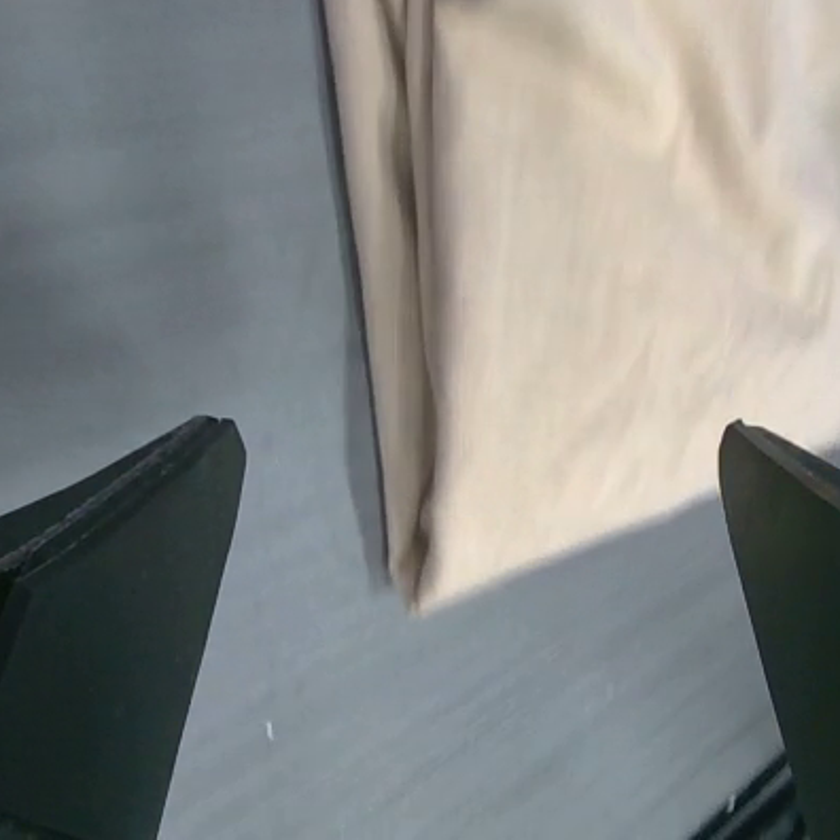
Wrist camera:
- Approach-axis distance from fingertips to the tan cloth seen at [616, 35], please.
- 0.135 metres
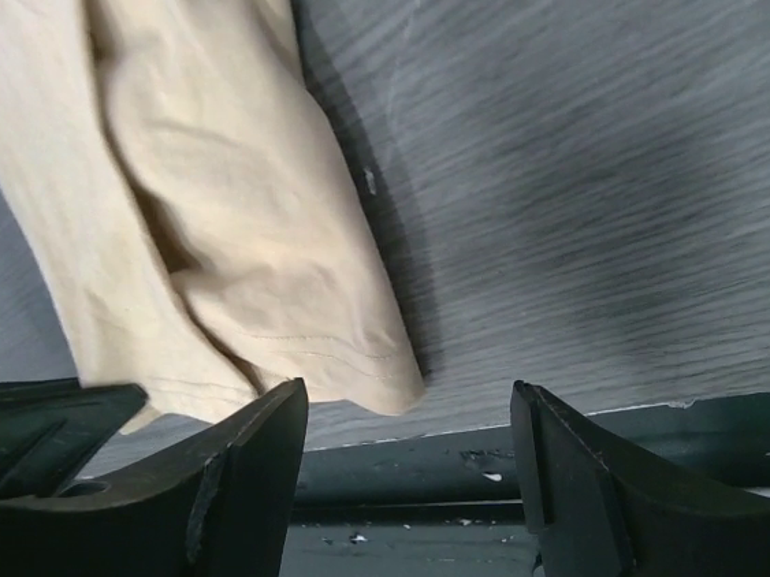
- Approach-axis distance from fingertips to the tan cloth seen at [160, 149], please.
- 0.090 metres
